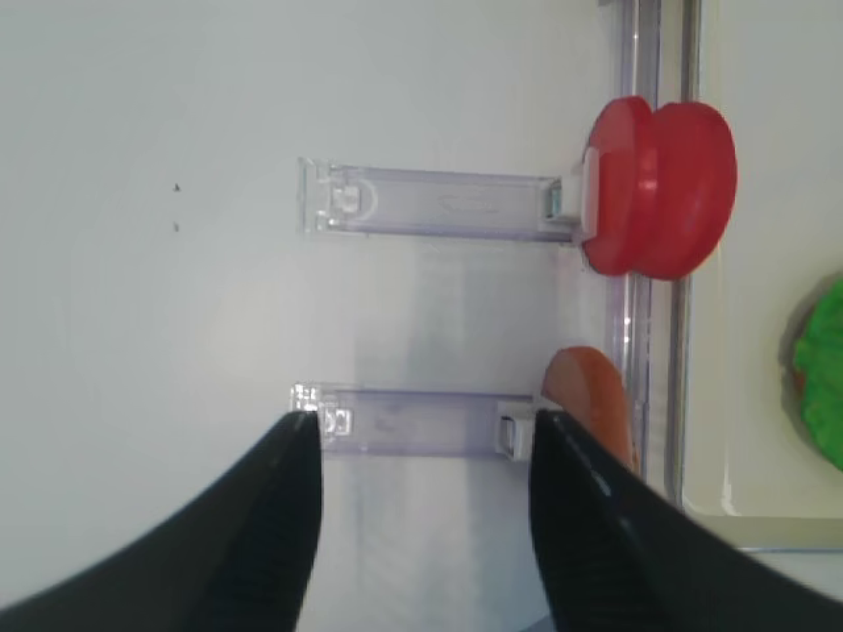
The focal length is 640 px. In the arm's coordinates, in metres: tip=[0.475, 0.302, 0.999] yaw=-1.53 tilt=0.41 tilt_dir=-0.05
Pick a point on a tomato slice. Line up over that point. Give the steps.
Tomato slice: at (622, 137)
Where the gripper would land: (404, 355)
Error right in the picture ≈ 0.094 m
Error up in the picture ≈ 0.098 m
Picture right, in the arm's axes = (cos(yaw), sin(yaw)) = (cos(-1.53), sin(-1.53)) = (0.041, -0.999)
Picture up, in the arm's axes = (-sin(yaw), cos(yaw)) = (0.999, 0.041)
Move = error right × picture right + error up × picture up = 0.094 × (0.041, -0.999) + 0.098 × (0.999, 0.041) = (0.102, -0.090) m
New position = tip + move = (0.475, 0.302) + (0.102, -0.090) = (0.577, 0.212) m
Distance to move = √(0.102² + (-0.090)²) = 0.136 m
Lined up before moving (within 0.02 m)? 0.136 ≥ 0.02, so no
